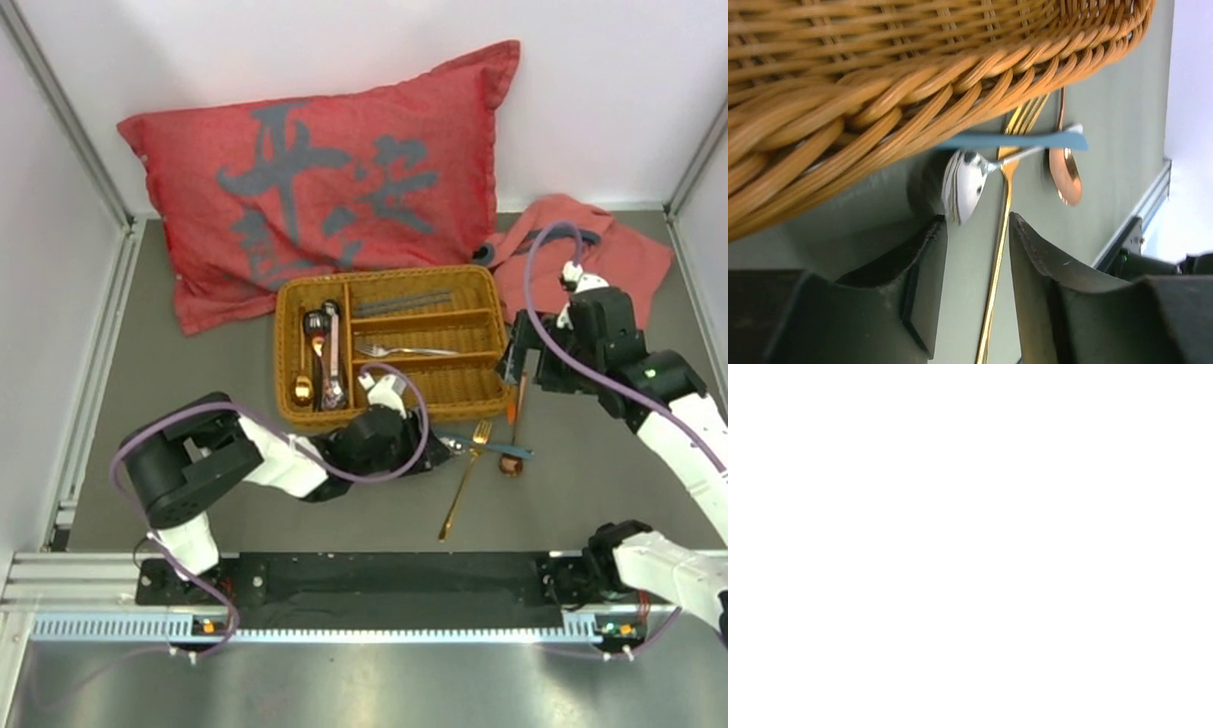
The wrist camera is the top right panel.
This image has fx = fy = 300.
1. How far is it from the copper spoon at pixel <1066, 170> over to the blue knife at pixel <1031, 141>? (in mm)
Around 43 mm, point to point.
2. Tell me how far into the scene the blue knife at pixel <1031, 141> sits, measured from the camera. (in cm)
Depth: 19.4 cm.
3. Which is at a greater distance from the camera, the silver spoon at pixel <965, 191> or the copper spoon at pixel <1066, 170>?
The copper spoon is farther.
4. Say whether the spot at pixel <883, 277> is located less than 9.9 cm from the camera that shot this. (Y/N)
Y
